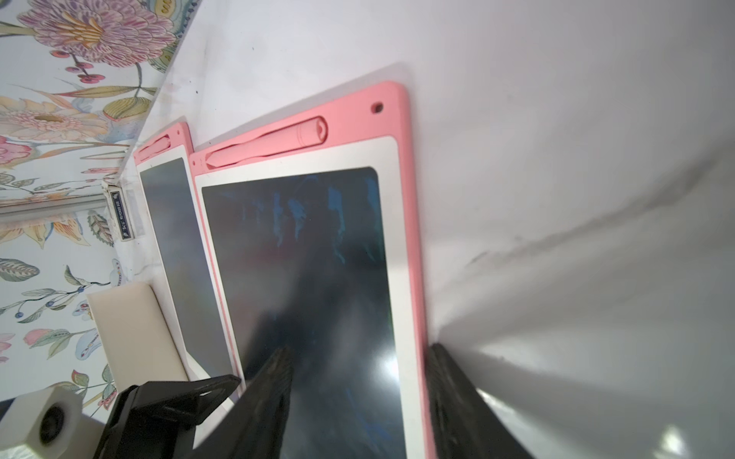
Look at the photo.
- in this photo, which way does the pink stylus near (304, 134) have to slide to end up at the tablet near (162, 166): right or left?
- Left.
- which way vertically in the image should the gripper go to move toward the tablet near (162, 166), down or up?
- Up.
